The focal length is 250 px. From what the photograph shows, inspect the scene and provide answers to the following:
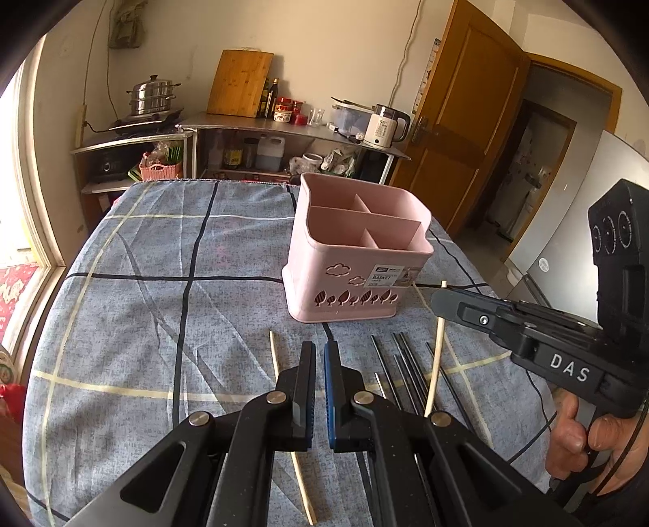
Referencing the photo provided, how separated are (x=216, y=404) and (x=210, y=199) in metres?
0.379

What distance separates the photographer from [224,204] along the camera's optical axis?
0.421 metres

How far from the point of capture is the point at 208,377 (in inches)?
8.11

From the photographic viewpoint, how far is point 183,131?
84.4 cm

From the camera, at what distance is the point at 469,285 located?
42.7 centimetres

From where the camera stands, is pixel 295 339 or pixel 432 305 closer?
pixel 432 305

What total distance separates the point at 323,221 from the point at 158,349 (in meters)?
0.216

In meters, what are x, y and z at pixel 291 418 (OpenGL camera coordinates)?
(-0.010, -0.045, -0.074)

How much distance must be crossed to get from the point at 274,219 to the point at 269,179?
3.839ft

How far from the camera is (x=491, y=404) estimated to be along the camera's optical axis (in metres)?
0.250

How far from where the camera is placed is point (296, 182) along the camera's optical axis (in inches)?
51.39

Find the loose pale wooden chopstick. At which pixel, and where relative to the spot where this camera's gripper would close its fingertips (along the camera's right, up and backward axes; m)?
[300,479], offset (-0.018, -0.130, -0.031)

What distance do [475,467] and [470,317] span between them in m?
0.092

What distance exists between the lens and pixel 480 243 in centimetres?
255.6

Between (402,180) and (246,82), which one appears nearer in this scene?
(246,82)

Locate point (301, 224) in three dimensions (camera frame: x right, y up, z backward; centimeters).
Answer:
(-2.1, 6.0, -24.7)

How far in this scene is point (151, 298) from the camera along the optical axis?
244 millimetres

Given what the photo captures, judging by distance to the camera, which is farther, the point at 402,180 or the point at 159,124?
the point at 402,180
